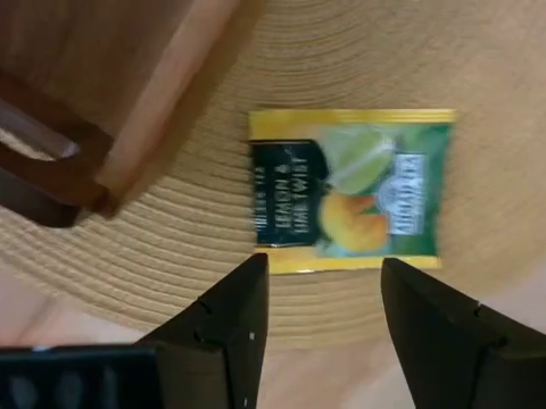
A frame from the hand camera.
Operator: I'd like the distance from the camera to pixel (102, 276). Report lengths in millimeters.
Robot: The camera is 159 millimeters from pixel (102, 276).
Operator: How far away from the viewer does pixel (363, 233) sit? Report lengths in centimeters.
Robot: Looks like 15 centimeters.
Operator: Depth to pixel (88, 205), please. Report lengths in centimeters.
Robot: About 9 centimeters.
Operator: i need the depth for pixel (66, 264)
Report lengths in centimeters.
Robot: 16 centimeters.
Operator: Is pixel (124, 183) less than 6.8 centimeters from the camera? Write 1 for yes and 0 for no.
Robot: 0
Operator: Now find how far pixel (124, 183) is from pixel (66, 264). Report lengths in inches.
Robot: My estimate is 3 inches.
